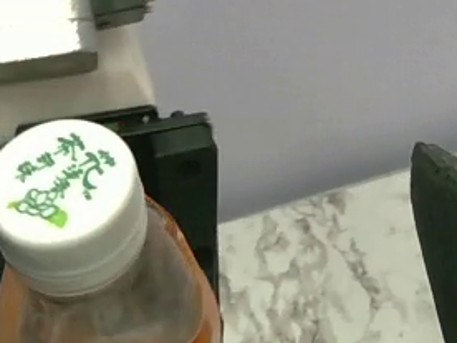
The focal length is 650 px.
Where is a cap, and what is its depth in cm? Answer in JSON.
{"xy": [65, 207], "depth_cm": 11.8}
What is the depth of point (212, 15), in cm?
72.2
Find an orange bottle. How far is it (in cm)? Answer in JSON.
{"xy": [101, 337], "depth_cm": 14.2}
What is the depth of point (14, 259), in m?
0.12
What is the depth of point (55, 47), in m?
0.18
